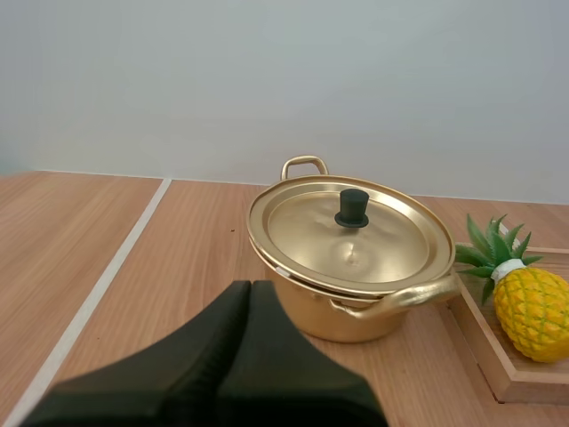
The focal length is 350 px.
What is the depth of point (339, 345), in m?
0.274
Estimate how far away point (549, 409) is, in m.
0.241
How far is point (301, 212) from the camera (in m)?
0.302
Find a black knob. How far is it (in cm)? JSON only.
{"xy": [353, 207], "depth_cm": 27.4}
